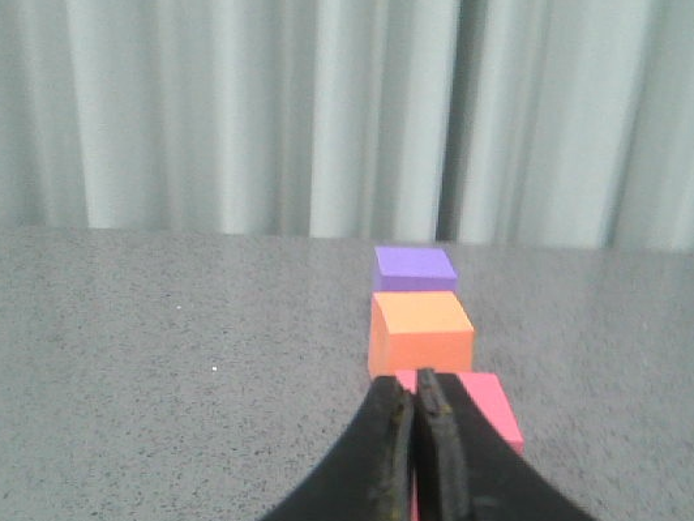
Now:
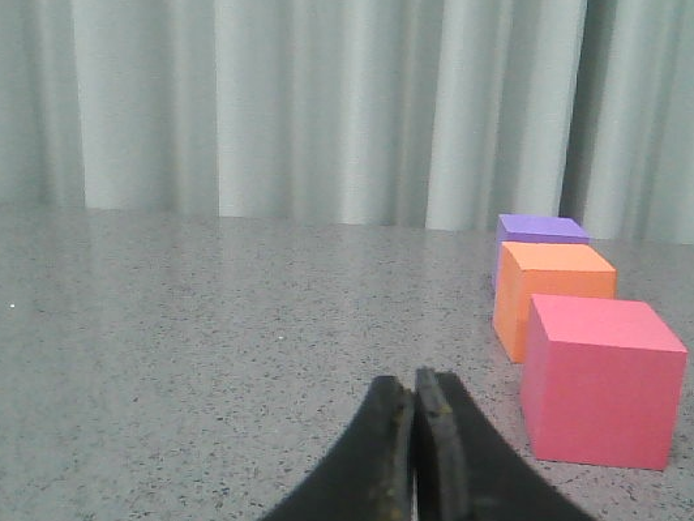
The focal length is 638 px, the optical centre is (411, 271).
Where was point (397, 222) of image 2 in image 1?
[280, 228]
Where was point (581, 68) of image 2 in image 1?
[457, 77]
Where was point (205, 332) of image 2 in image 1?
[76, 401]
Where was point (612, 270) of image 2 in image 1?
[471, 329]
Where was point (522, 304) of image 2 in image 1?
[391, 365]
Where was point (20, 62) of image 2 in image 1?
out of view
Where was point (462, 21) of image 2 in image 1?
[338, 31]
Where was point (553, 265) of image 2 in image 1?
[419, 328]
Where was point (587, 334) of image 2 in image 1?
hidden
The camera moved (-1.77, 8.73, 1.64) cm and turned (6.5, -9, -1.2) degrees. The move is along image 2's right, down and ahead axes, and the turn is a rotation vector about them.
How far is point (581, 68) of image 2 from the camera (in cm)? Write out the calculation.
Match in image 1: (457, 77)
Lens distortion: small
With the camera's turn undone = (457, 77) rotated by (-6.5, 9, 1.2) degrees = (560, 152)
Parallax in y = 152 - 68 = 84 px
Pixels from centre = 152 - 271 = -119 px
Depth = (focal length * move down - pixels from centre * move ahead) / parallax = (638 * 8.73 - (-119) * 1.64) / 84 = (5569.74 - (-195.16)) / 84 = 5764.9 / 84 = 68.6 cm
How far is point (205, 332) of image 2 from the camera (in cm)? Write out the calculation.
Match in image 1: (76, 401)
Lens distortion: small
With the camera's turn undone = (76, 401) rotated by (-6.5, 9, 1.2) degrees = (184, 461)
Parallax in y = 461 - 332 = 129 px
Pixels from centre = 461 - 271 = 190 px
Depth = (focal length * move down - pixels from centre * move ahead) / parallax = (638 * 8.73 - 190 * 1.64) / 129 = (5569.74 - 311.6) / 129 = 5258.14 / 129 = 40.8 cm
